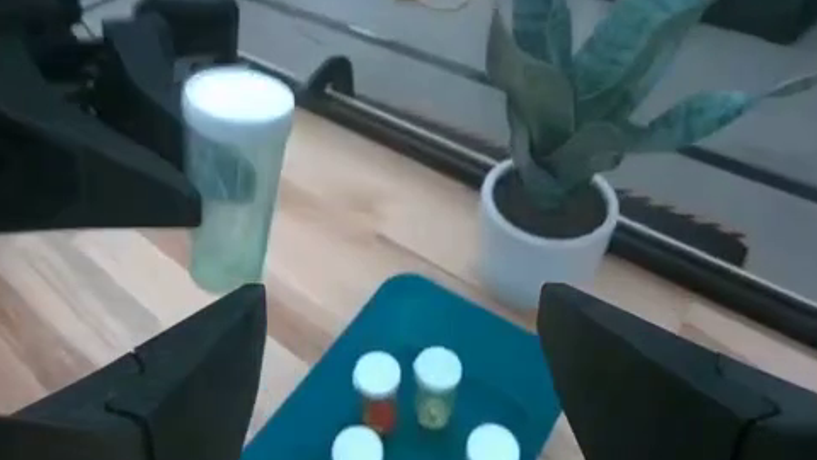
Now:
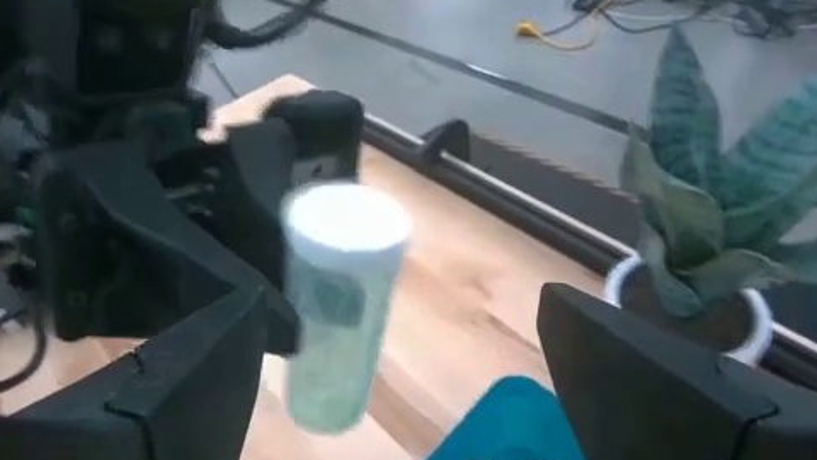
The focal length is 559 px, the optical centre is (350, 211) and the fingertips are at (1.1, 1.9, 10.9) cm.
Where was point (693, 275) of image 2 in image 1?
[553, 159]
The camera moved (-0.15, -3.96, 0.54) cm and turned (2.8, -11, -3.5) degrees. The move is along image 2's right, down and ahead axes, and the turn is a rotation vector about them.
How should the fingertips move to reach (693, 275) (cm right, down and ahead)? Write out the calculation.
Same point in image 1: (553, 159)
Lens distortion: small
Corrected for the turn = (553, 159) rotated by (-2.8, 11, 3.5) degrees = (687, 200)
Shift in y = 200 - 275 = -75 px
Pixels from centre = 200 - 211 = -11 px
Depth = (focal length * move down - pixels from centre * move ahead) / shift = (559 * (-3.96) - (-11) * 0.54) / (-75) = (-2213.64 - (-5.94)) / (-75) = -2207.7 / (-75) = 29.4 cm
Right of the camera ≈ 18.3 cm
Down from the camera ≈ 3.4 cm
From the fingertips = (right, down, depth) - fingertips = (18.3, 3.4, 29.4) - (1.1, 1.9, 10.9) = (17.2, 1.5, 18.5) cm
Between the fingers? no
